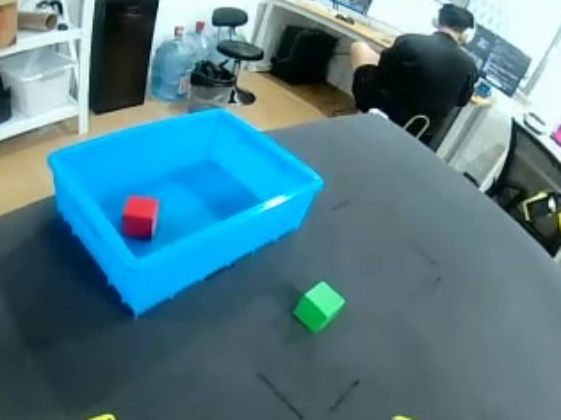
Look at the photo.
Input: Check whether the point at <202, 43> lies at a greater depth than the point at <292, 330>.
Output: yes
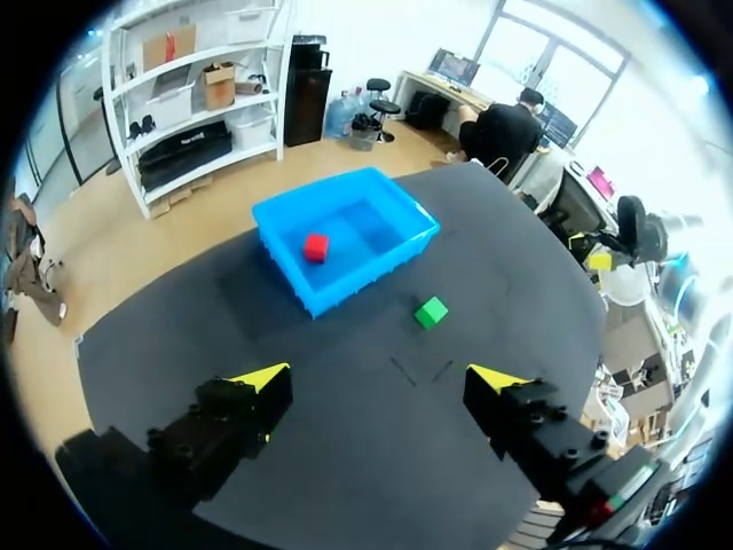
Input: Check whether the point at <212, 171> lies at a greater depth than the point at <377, 140>.
Output: no
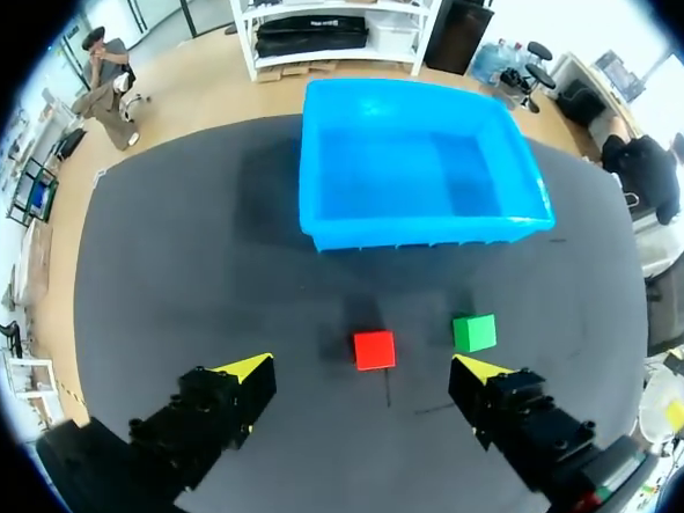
Input: Check whether the point at <248, 419> lies at a greater depth than the point at <521, 290>.
Output: no
